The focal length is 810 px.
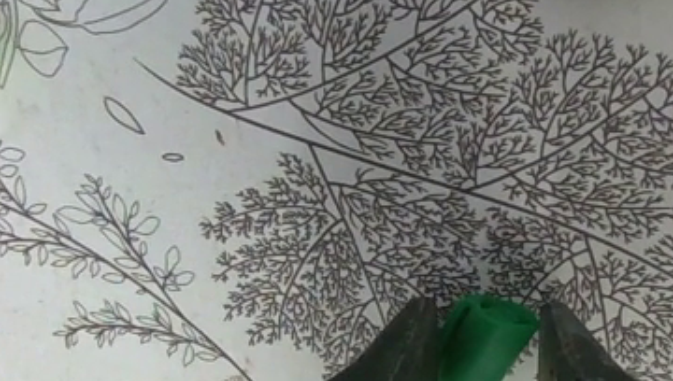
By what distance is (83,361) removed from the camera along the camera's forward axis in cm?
17.8

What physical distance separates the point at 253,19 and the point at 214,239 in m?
0.043

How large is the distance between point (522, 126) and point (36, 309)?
10.6 cm

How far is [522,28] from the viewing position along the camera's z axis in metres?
0.132

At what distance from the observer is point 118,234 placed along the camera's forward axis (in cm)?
16.6

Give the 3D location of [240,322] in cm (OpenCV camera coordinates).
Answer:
(-1.8, 2.6, 16.5)

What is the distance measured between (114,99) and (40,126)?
16mm

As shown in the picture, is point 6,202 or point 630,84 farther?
point 6,202

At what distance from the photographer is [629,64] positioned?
12.9 centimetres

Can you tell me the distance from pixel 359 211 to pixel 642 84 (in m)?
0.055

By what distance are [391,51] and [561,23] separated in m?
0.029

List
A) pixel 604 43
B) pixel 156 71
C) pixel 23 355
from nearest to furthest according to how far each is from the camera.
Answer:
pixel 604 43 → pixel 156 71 → pixel 23 355

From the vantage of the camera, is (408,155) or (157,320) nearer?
(408,155)

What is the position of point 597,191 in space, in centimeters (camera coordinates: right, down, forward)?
(4.6, 0.0, 13.7)

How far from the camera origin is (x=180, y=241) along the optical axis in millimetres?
163

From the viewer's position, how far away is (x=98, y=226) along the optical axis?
0.167 meters

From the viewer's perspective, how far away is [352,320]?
15.8cm

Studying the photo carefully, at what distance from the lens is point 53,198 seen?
0.167m

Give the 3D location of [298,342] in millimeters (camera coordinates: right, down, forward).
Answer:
(-7, 30, 163)

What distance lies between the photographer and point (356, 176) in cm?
14.9

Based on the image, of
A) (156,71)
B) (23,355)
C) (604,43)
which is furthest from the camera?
(23,355)

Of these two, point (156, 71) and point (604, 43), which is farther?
point (156, 71)

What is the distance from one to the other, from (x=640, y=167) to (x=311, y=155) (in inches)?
2.30
